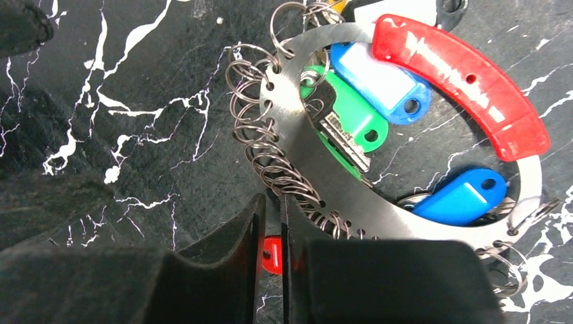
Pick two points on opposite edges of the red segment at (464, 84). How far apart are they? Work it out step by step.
Actual size ≈ 8.2 cm
Opposite edges: (381, 17), (546, 151)
Size in pixels = √((546 - 381)² + (151 - 17)²) = 213 px
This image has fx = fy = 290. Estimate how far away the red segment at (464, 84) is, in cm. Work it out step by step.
Distance from the camera = focal length · actual size / size in pixels = 290 · 8.2 / 213 = 11.2 cm
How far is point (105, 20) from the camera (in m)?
0.152
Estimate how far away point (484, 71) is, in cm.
10.7
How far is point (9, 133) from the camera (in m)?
0.194
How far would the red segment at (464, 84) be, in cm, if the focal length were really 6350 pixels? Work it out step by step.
Distance from the camera = focal length · actual size / size in pixels = 6350 · 8.2 / 213 = 244.5 cm
